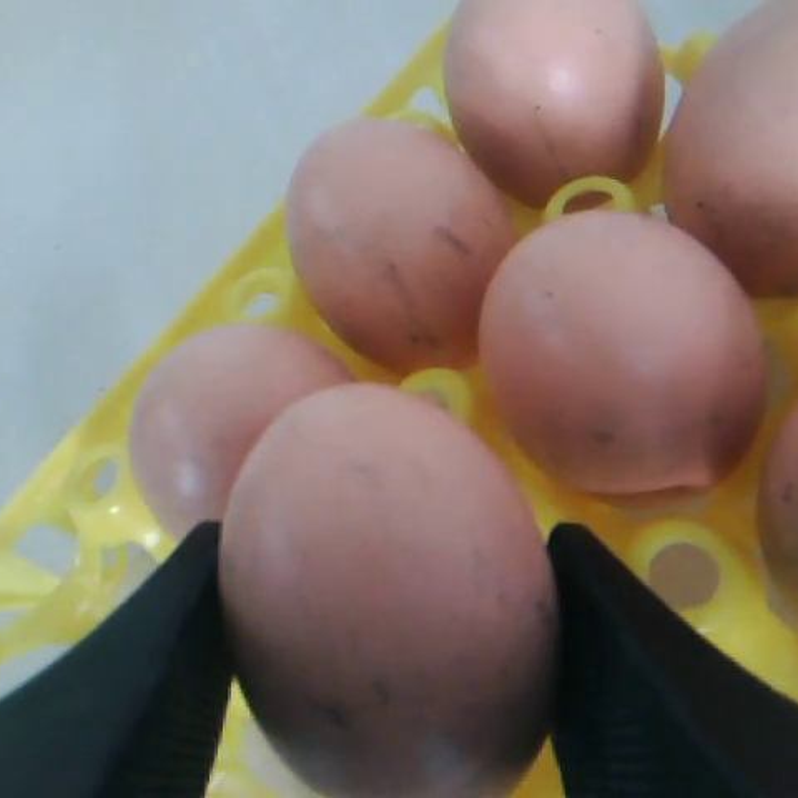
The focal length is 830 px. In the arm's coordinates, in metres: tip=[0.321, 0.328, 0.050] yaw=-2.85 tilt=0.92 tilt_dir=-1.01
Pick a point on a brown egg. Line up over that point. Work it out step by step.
Brown egg: at (386, 582)
Spot straight below the gripper: (396, 601)
Offset right in the picture ≈ 0.009 m
Offset up in the picture ≈ -0.007 m (measured parallel to the ground, though from here the point appears above the landing spot)
Picture right, in the arm's axes = (cos(yaw), sin(yaw)) = (cos(-2.85), sin(-2.85)) = (-0.958, -0.287)
Picture up, in the arm's axes = (-sin(yaw), cos(yaw)) = (0.287, -0.958)
Move = offset right · picture right + offset up · picture up = 0.009 · (-0.958, -0.287) + (-0.007) · (0.287, -0.958) = (-0.011, 0.004) m
Goal = tip + move = (0.321, 0.328) + (-0.011, 0.004) = (0.310, 0.332) m
Length of the move = √((-0.011)² + 0.004²) = 0.012 m
Lined up to begin with (within 0.02 m)? 0.012 < 0.02, so yes
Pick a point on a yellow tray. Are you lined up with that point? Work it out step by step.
Yellow tray: at (52, 574)
Spot straight below the gripper: (396, 601)
Offset right in the picture ≈ -0.092 m
Offset up in the picture ≈ 0.023 m
Picture right, in the arm's axes = (cos(yaw), sin(yaw)) = (cos(-2.85), sin(-2.85)) = (-0.958, -0.287)
Picture up, in the arm's axes = (-sin(yaw), cos(yaw)) = (0.287, -0.958)
Move = offset right · picture right + offset up · picture up = -0.092 · (-0.958, -0.287) + 0.023 · (0.287, -0.958) = (0.095, 0.004) m
Goal = tip + move = (0.321, 0.328) + (0.095, 0.004) = (0.416, 0.332) m
Length of the move = √(0.095² + 0.004²) = 0.095 m
Lined up (within 0.02 m)? 0.095 ≥ 0.02, so no
